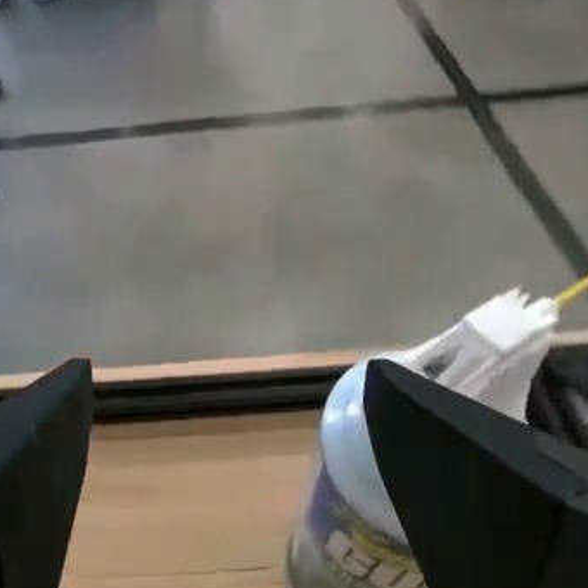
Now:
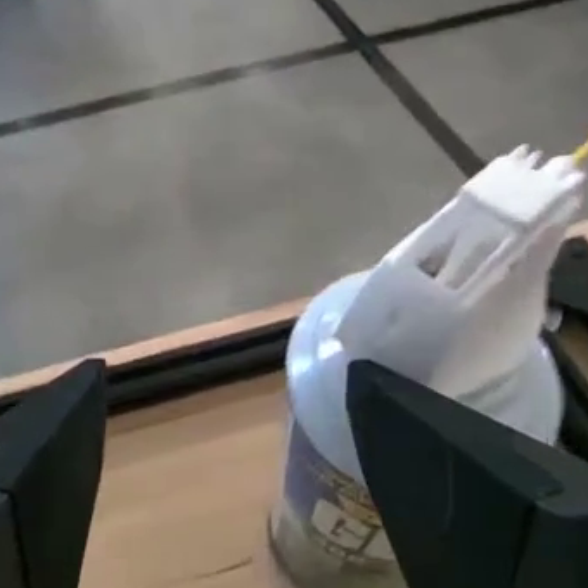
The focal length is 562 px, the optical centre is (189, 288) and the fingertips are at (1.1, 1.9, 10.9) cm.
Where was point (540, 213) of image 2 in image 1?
[516, 345]
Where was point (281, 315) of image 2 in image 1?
[333, 363]
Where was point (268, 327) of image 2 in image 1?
[317, 370]
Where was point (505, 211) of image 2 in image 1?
[491, 340]
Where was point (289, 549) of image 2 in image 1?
[304, 572]
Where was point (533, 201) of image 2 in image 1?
[512, 336]
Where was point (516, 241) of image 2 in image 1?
[496, 362]
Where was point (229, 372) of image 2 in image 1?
[275, 403]
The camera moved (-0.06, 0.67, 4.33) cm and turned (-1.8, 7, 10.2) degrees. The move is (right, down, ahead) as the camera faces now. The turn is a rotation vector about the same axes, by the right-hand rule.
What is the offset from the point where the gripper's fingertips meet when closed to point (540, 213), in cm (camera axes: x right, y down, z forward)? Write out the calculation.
Match in image 1: (516, 345)
Lens distortion: small
Without the rotation = (516, 345) rotated by (1.8, -7, -10.2) degrees = (433, 275)
Shift in x = 433 - 540 = -107 px
Pixels from centre = 433 - 189 = 244 px
Depth = (focal length * move right - pixels from centre * move ahead) / shift = (562 * (-0.06) - 244 * 4.33) / (-107) = (-33.72 - 1056.52) / (-107) = -1090.24 / (-107) = 10.2 cm
Right of the camera = (x - centre x) * depth / focal length = (540 - 189) * 10.2 / 562 = 6.4 cm
Down from the camera = (y - centre y) * depth / focal length = (213 - 288) * 10.2 / 562 = -1.4 cm
From the fingertips = (right, down, depth) - fingertips = (6.4, -1.4, 10.2) - (1.1, 1.9, 10.9) = (5.3, -3.3, -0.7) cm
Between the fingers? no
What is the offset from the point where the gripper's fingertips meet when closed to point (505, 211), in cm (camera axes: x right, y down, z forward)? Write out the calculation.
Match in image 1: (491, 340)
Lens distortion: small
Without the rotation = (491, 340) rotated by (1.8, -7, -10.2) degrees = (410, 275)
Shift in x = 410 - 505 = -95 px
Pixels from centre = 410 - 189 = 221 px
Depth = (focal length * move right - pixels from centre * move ahead) / shift = (562 * (-0.06) - 221 * 4.33) / (-95) = (-33.72 - 956.93) / (-95) = -990.65 / (-95) = 10.4 cm
Right of the camera = (x - centre x) * depth / focal length = (505 - 189) * 10.4 / 562 = 5.8 cm
Down from the camera = (y - centre y) * depth / focal length = (211 - 288) * 10.4 / 562 = -1.4 cm
From the fingertips = (right, down, depth) - fingertips = (5.8, -1.4, 10.4) - (1.1, 1.9, 10.9) = (4.7, -3.3, -0.5) cm
Between the fingers? no
